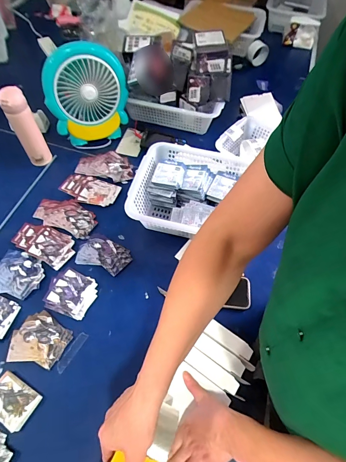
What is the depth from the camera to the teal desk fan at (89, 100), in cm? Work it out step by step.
Edges: (81, 40), (81, 147)
True span across the line of sight ≈ 31.4 cm
Span in pixels = 147 - 40 = 107 px
Focal length ≈ 280 px
Depth = focal length * true span / span in pixels = 280 * 31.4 / 107 = 82.2 cm
